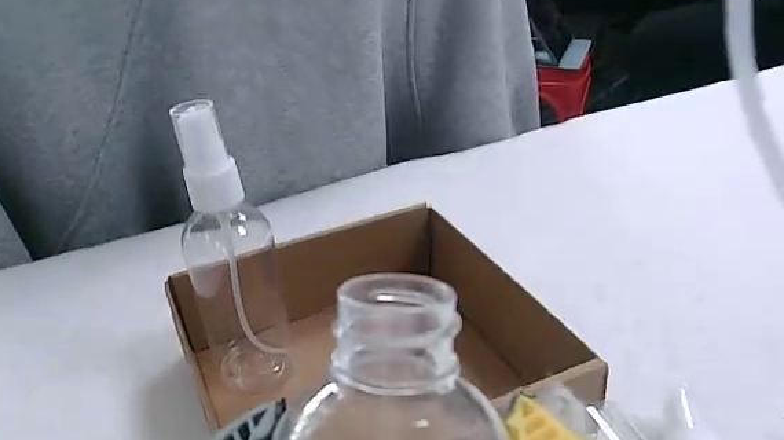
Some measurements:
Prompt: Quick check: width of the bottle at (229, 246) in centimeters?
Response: 4.5 cm

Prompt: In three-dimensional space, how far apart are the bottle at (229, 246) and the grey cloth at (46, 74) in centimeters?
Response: 23.0 cm

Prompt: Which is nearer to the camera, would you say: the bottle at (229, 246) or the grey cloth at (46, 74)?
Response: the bottle

